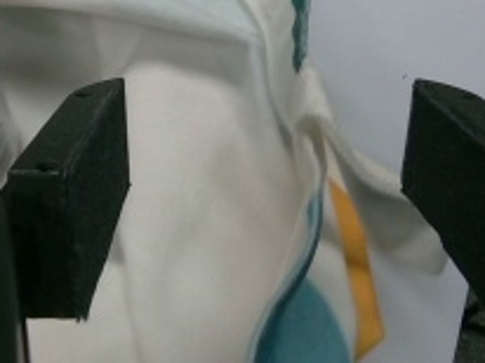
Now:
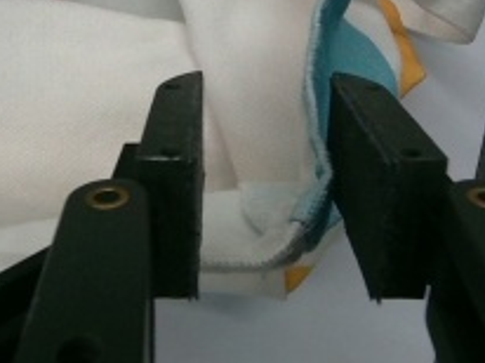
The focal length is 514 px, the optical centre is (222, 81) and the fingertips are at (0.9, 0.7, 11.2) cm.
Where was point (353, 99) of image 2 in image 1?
out of view
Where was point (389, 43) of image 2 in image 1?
[345, 295]
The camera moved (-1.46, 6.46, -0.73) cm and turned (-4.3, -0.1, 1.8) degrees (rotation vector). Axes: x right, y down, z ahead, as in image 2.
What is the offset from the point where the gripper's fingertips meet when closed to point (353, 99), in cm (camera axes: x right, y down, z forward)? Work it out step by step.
Match in image 1: out of view, so can't triangulate
Depth by eye ≈ 9.4 cm
Right of the camera = (x − centre x) × depth ÷ focal length = (353 − 222) × 9.4 ÷ 514 = 2.4 cm
Down from the camera = (y − centre y) × depth ÷ focal length = (99 − 81) × 9.4 ÷ 514 = 0.3 cm
From the fingertips = (right, down, depth) − fingertips = (2.4, 0.3, 9.4) − (0.9, 0.7, 11.2) = (1.5, -0.4, -1.8) cm
Would the fingertips close on that exact spot? yes
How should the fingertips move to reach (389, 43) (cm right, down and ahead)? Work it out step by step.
Match in image 1: (345, 295)
Lens distortion: small
Without the rotation = (345, 295) rotated by (4.3, 0.1, -1.8) degrees = (348, 247)
Shift in y = 247 − 43 = 204 px
Pixels from centre = 247 − 81 = 166 px
Depth = (focal length × move down − pixels from centre × move ahead) ÷ shift = (514 × 6.46 − 166 × (-0.73)) ÷ 204 = (3320.44 − (-121.18)) ÷ 204 = 3441.62 ÷ 204 = 16.9 cm
Right of the camera = (x − centre x) × depth ÷ focal length = (389 − 222) × 16.9 ÷ 514 = 5.5 cm
Down from the camera = (y − centre y) × depth ÷ focal length = (43 − 81) × 16.9 ÷ 514 = -1.2 cm
From the fingertips = (right, down, depth) − fingertips = (5.5, -1.2, 16.9) − (0.9, 0.7, 11.2) = (4.6, -1.9, 5.7) cm
Would the fingertips close on that exact spot? no
